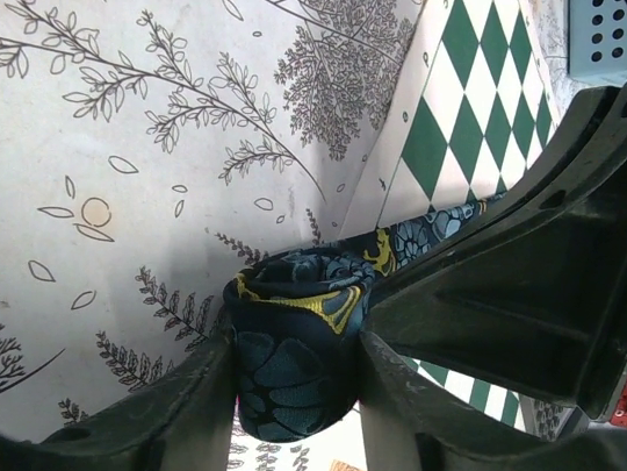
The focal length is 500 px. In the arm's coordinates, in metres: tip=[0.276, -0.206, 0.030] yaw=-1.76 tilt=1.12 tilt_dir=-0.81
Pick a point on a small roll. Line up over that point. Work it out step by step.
Small roll: pixel (294, 344)
Where the gripper would land: (245, 335)
Gap right in the image ≈ -0.018 m, after correcting for the viewing angle (in raw pixels, the point is right of the landing spot)
Gap up in the image ≈ 0.004 m
Image right, in the arm's axes = (cos(yaw), sin(yaw)) = (cos(-1.76), sin(-1.76)) = (-0.188, -0.982)
Image up, in the arm's axes = (-sin(yaw), cos(yaw)) = (0.982, -0.188)
Move = gap right × image right + gap up × image up = -0.018 × (-0.188, -0.982) + 0.004 × (0.982, -0.188) = (0.007, 0.017) m
Target = tip + move = (0.276, -0.206) + (0.007, 0.017) = (0.283, -0.189) m
Distance to move = √(0.007² + 0.017²) = 0.018 m
Lined up before moving (within 0.02 m)? 0.018 < 0.02, so yes
